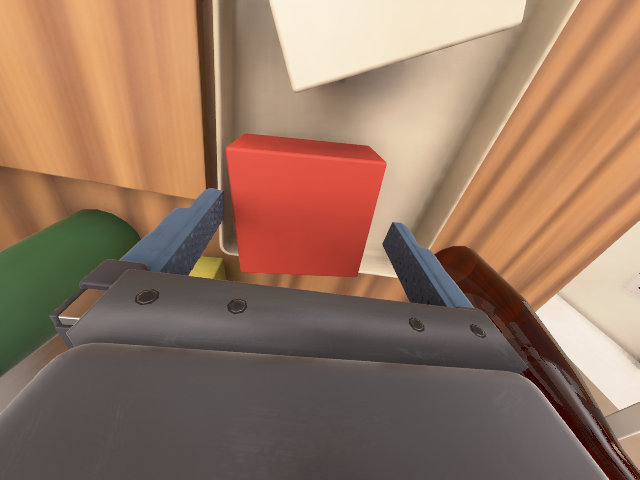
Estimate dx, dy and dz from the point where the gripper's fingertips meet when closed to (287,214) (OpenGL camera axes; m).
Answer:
(-0.014, 0.003, 0.009)

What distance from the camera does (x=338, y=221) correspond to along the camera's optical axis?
14.8 cm

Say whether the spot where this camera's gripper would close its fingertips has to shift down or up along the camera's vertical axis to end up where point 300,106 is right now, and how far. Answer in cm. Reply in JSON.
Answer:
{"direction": "up", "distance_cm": 9.2}

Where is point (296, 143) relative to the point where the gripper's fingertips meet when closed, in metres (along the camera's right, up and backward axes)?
(-0.009, 0.048, 0.008)

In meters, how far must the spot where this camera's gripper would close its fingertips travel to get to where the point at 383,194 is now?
0.105

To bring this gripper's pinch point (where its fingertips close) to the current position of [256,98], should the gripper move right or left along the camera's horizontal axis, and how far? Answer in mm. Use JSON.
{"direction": "left", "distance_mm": 43}

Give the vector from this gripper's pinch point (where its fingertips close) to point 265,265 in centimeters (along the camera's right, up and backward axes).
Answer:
(-3.4, -3.2, -1.4)

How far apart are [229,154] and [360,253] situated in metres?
0.105

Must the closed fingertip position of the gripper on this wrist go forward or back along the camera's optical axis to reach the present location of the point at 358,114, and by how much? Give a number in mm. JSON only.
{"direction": "forward", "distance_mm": 32}

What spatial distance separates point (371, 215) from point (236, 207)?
0.085 meters

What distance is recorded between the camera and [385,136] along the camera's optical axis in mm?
194

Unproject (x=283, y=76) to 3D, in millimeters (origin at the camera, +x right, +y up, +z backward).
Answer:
(-27, 121, -167)

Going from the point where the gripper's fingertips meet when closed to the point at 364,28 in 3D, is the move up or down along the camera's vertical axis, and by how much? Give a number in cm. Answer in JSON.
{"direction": "up", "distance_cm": 7.3}

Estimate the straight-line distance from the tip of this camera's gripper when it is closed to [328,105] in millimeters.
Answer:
98

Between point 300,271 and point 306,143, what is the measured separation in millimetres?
90

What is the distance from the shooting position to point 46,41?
0.146 meters

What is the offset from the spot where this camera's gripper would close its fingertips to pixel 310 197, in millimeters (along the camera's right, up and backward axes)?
(1, 12, 14)

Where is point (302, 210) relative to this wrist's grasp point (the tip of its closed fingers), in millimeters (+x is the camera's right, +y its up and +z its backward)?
(-5, 5, 10)

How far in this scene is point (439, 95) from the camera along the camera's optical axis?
0.179 meters

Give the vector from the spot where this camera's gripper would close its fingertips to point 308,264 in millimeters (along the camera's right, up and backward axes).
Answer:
(-2, -32, -15)
